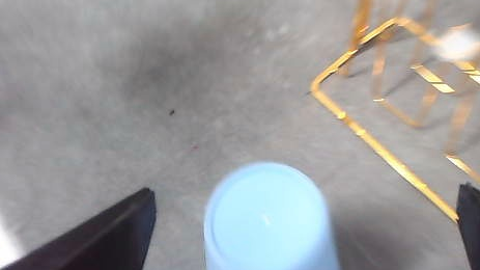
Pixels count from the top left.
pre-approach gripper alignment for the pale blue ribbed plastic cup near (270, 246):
left by 1.7 cm, down by 6.8 cm
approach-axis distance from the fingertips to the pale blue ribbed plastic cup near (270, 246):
6.5 cm
